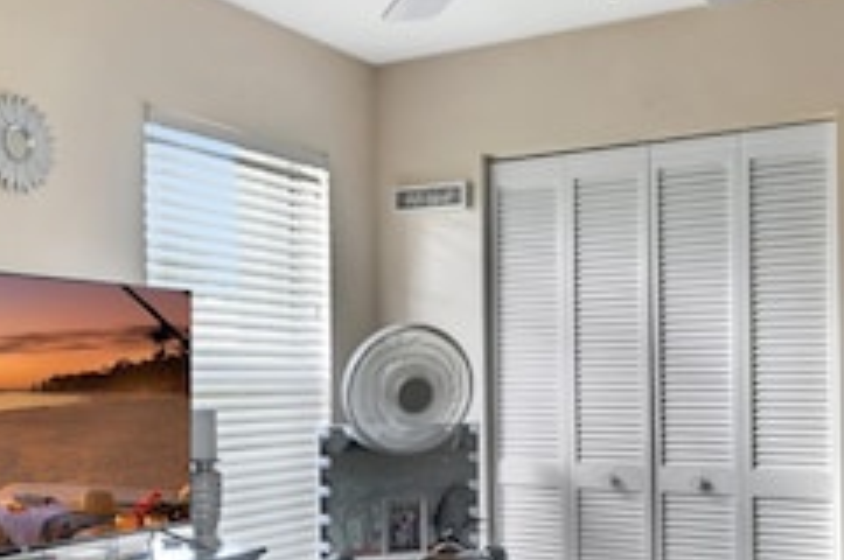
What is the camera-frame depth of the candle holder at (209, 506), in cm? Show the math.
Edge pixels: (207, 459), (207, 552)
Actual size parallel to the image plane: about 27.1 cm
Apparent size = 552 - 459 = 93 px
Focal length: about 1080 px
Distance from the camera = focal length * actual size / apparent size = 1080 * 27.1 / 93 = 314.7 cm
